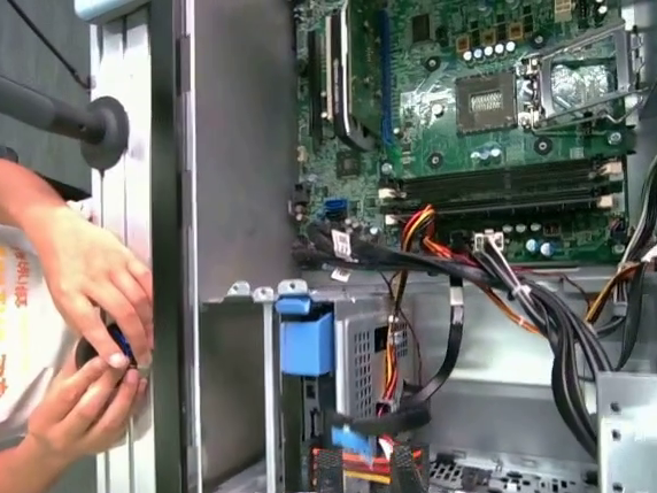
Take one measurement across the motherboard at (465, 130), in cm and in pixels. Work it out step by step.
Actual size ≈ 24.8 cm
Opposite edges: (298, 126), (630, 134)
Apparent size = √((630 - 298)² + (134 - 126)²) = 332 px
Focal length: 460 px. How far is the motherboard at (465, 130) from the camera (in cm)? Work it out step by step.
Depth = focal length × actual size / apparent size = 460 × 24.8 / 332 = 34.4 cm
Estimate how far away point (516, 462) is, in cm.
33.1
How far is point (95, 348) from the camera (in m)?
0.42
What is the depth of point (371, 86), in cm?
32.9
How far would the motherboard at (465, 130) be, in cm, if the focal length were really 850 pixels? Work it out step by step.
Depth = focal length × actual size / apparent size = 850 × 24.8 / 332 = 63.5 cm
